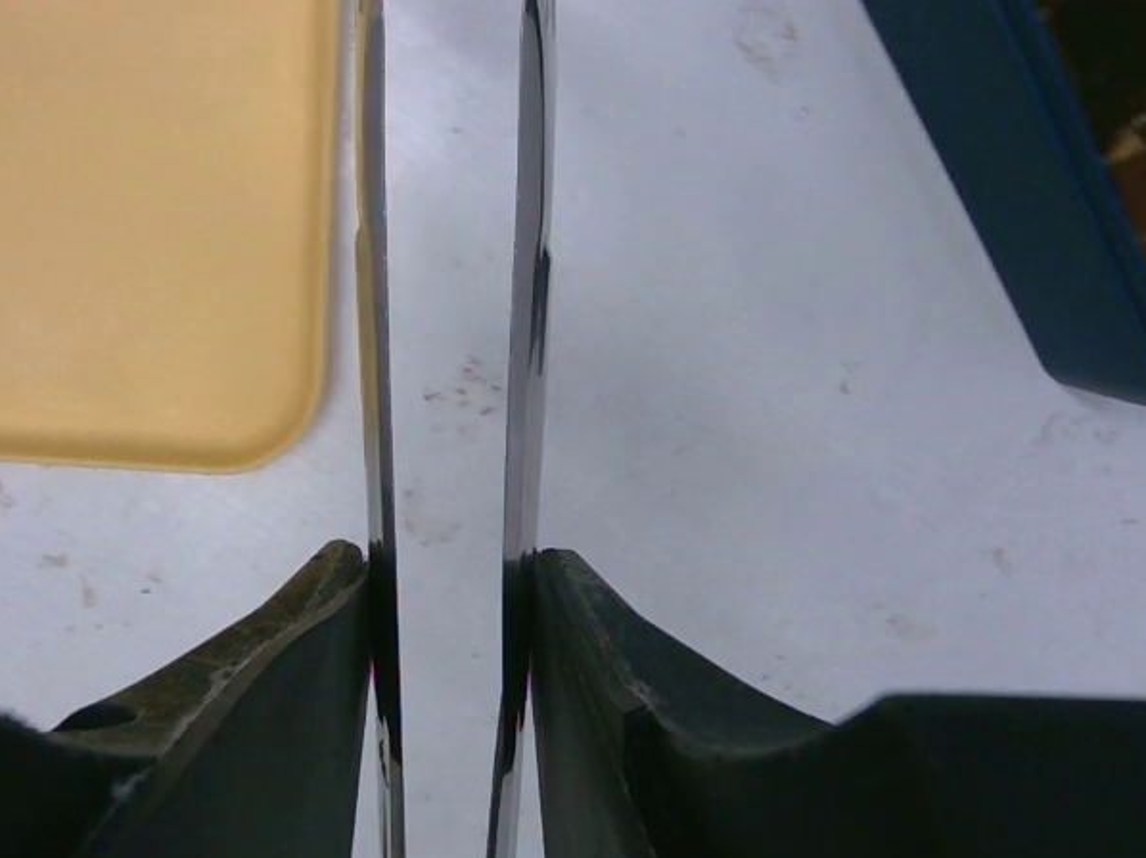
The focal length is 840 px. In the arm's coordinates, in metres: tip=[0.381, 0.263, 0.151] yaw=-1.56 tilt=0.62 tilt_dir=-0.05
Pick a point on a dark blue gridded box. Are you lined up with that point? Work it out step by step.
Dark blue gridded box: pixel (982, 71)
Where the gripper would land if it went straight down: (436, 406)
Gap right in the picture ≈ 0.150 m
Gap up in the picture ≈ 0.099 m
Picture right, in the arm's axes = (cos(yaw), sin(yaw)) = (cos(-1.56), sin(-1.56)) = (0.011, -1.000)
Picture up, in the arm's axes = (-sin(yaw), cos(yaw)) = (1.000, 0.011)
Move = gap right × picture right + gap up × picture up = 0.150 × (0.011, -1.000) + 0.099 × (1.000, 0.011) = (0.101, -0.149) m
New position = tip + move = (0.381, 0.263) + (0.101, -0.149) = (0.482, 0.114) m
Distance to move = √(0.101² + (-0.149)²) = 0.180 m
Lined up (within 0.02 m)? 0.180 ≥ 0.02, so no
